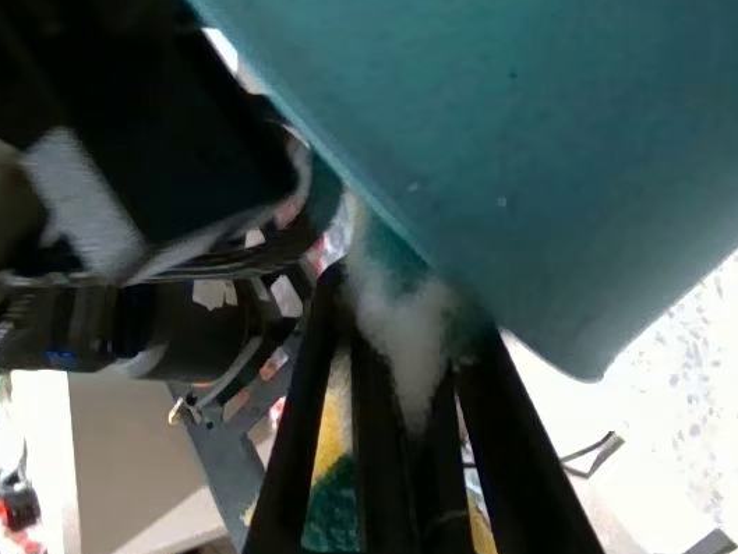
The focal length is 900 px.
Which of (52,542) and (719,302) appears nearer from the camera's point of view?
(719,302)

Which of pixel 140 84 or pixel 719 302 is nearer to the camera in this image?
pixel 140 84

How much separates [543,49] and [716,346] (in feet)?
0.745

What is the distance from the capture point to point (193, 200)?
16.6 cm

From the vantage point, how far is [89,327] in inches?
19.13

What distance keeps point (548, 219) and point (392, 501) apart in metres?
0.034

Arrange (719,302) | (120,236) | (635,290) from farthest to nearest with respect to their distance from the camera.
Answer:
(719,302) → (120,236) → (635,290)

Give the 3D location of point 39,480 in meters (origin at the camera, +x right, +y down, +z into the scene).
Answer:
(-0.620, 0.383, 1.632)

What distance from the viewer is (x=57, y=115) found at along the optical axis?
153 mm

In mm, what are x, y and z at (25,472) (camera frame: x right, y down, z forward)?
(-676, 384, 1706)

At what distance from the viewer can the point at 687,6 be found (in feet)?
0.322

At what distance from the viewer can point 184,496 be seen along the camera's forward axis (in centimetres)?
172.5

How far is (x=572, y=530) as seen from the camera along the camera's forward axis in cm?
9.0

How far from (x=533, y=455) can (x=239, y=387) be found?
1.694ft

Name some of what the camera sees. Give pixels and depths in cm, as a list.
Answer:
- bowl (502,53): 9.2 cm

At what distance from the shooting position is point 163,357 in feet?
1.793

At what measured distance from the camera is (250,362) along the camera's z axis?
0.588 metres

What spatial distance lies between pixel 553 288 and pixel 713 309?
0.212m
